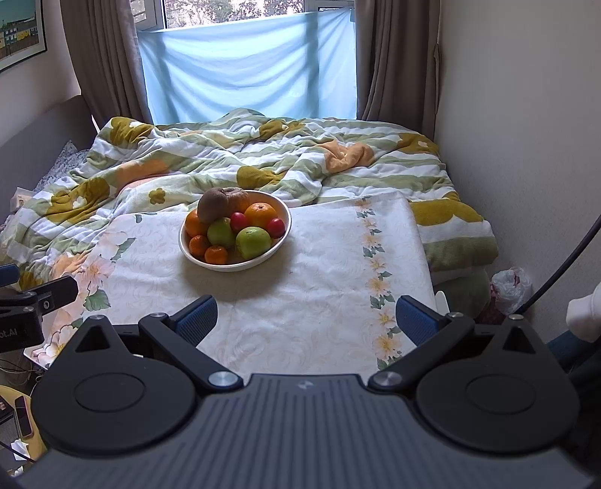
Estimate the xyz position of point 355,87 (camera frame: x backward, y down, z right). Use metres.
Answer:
(-1.469, -0.839, 0.300)

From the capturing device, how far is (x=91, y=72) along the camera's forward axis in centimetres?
111.1

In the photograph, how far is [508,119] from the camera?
68.0 cm

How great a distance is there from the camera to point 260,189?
2.768ft

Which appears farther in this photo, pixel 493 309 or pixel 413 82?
pixel 413 82

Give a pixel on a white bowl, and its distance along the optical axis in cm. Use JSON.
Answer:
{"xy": [280, 241], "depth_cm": 42.6}

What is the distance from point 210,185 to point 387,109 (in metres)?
1.03

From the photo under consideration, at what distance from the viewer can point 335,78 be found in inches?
56.63

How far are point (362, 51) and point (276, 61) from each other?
48.6cm

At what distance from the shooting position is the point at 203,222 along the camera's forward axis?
1.412 ft

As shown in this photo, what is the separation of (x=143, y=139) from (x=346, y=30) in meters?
1.18

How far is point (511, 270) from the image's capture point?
0.68m

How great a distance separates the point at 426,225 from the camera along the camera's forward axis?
2.105ft

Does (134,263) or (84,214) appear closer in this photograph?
(134,263)

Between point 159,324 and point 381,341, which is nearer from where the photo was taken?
point 159,324

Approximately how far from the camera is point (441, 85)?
1137mm

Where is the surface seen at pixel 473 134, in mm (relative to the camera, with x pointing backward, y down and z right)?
(-927, -385, 680)

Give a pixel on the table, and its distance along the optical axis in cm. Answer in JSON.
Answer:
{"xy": [319, 293], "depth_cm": 39.2}

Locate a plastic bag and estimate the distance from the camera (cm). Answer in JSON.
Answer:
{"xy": [511, 286], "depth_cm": 65.0}

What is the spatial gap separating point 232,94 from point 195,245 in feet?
4.51

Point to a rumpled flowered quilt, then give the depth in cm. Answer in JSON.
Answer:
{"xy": [263, 158], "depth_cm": 107.3}

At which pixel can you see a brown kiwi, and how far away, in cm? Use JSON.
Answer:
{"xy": [213, 204], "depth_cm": 41.9}
